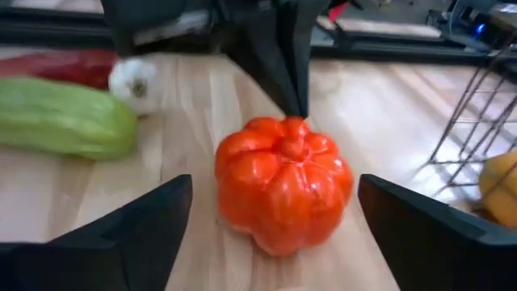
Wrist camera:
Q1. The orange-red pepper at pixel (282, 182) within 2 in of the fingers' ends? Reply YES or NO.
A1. YES

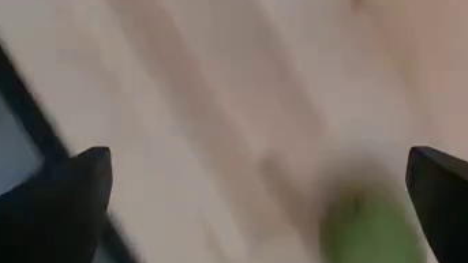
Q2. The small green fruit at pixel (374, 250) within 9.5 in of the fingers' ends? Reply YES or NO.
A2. YES

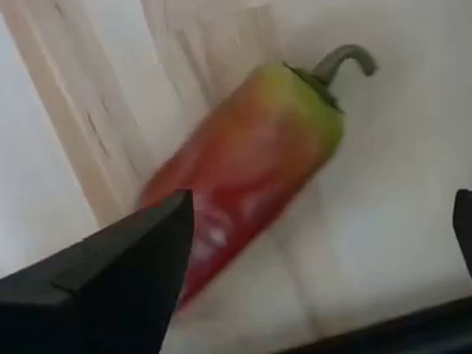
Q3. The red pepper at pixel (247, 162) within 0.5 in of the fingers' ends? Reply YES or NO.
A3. NO

